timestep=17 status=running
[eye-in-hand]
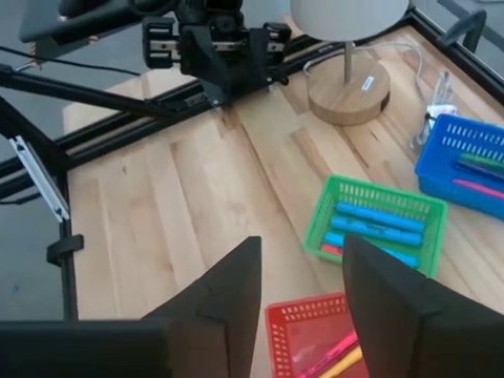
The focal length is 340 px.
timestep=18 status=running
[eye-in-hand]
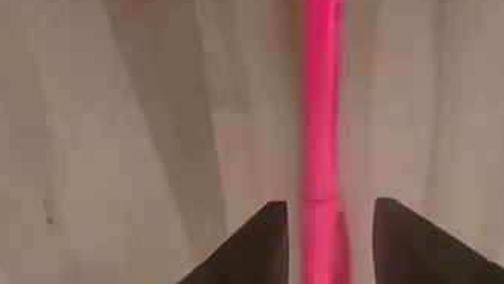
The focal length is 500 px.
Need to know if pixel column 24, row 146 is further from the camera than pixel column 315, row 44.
Yes.
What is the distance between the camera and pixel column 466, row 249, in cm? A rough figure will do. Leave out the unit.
8
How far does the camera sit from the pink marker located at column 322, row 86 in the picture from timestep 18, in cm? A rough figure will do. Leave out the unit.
13
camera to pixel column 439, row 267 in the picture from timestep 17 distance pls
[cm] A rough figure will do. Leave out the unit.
42
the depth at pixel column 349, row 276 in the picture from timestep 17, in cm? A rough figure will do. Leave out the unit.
10
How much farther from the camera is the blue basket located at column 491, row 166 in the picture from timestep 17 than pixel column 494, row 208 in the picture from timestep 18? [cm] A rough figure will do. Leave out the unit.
30
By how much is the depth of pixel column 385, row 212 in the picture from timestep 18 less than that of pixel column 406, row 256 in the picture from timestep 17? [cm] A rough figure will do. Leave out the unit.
32
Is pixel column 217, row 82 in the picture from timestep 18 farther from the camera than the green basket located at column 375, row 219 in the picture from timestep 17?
No.
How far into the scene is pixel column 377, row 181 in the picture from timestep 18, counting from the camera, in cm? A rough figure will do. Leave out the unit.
16
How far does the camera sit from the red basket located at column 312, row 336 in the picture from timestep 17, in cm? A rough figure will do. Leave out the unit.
41
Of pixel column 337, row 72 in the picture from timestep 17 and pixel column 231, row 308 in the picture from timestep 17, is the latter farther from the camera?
No.
